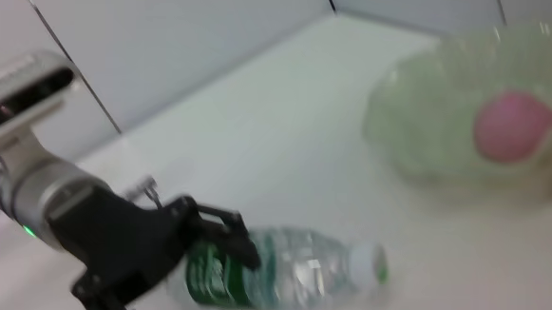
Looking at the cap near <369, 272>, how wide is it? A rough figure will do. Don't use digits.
three centimetres
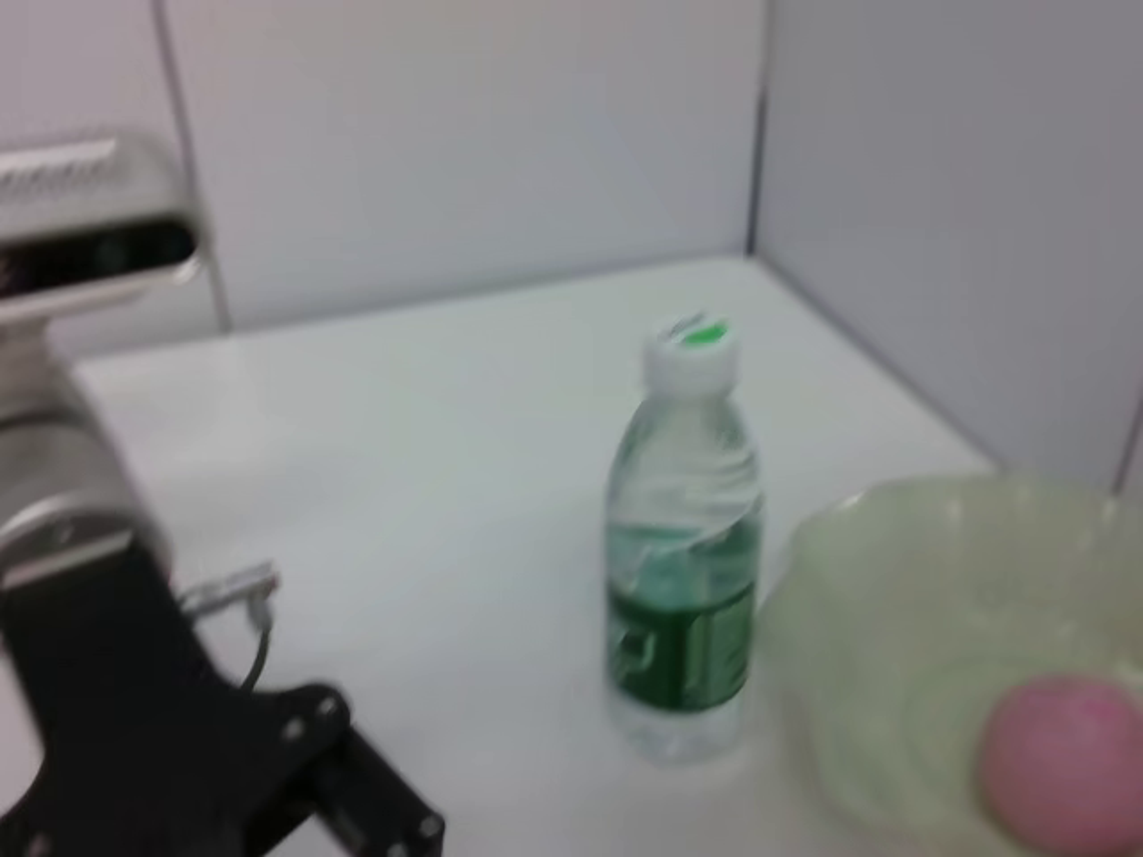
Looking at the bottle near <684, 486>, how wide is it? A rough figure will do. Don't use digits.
six centimetres
